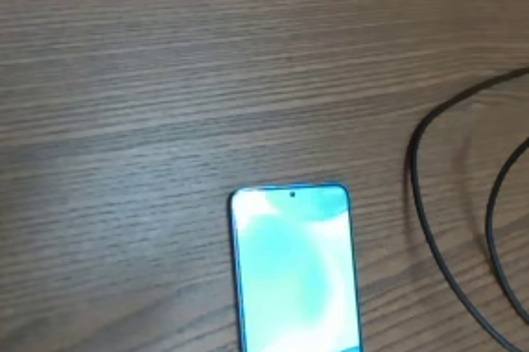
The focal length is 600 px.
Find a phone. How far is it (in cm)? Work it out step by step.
Pixel: (288, 218)
Edge pixels: (241, 324), (358, 314)
Size in pixels = √((358 - 241)² + (324 - 314)²) = 117 px
Real size ≈ 7.4 cm
Depth = focal length × real size / size in pixels = 600 × 7.4 / 117 = 37.9 cm
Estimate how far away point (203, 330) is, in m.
0.346
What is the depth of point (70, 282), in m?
0.322
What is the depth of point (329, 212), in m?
0.368
